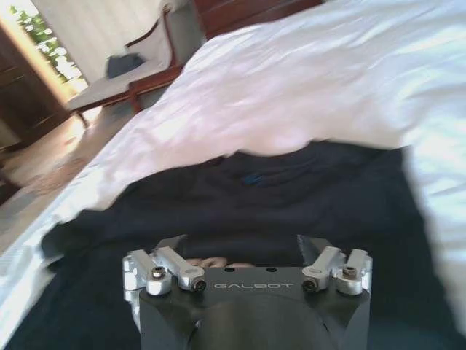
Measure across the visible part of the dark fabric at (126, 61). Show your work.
True span ≈ 44.7 cm
Edges: (106, 69), (140, 56)
Span in pixels = √((140 - 106)² + (69 - 56)²) = 36 px
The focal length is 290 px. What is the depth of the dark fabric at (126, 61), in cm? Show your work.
Distance = focal length × true span / span in pixels = 290 × 44.7 / 36 = 360.1 cm
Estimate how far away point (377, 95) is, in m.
0.469
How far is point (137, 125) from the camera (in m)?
0.876
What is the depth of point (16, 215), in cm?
235.6
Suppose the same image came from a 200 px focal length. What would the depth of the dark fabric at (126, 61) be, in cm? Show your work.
Distance = focal length × true span / span in pixels = 200 × 44.7 / 36 = 248.3 cm
